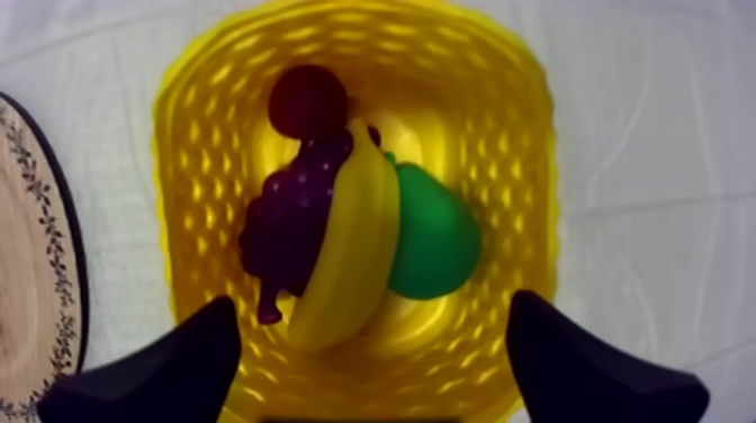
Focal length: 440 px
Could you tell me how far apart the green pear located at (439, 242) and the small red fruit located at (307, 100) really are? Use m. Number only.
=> 0.106
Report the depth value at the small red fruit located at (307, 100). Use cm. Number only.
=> 23.1
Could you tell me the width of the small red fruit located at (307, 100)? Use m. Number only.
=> 0.046
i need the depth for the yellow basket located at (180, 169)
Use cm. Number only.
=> 18.8
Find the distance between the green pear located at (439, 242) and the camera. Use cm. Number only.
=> 23.9
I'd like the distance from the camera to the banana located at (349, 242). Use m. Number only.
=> 0.210
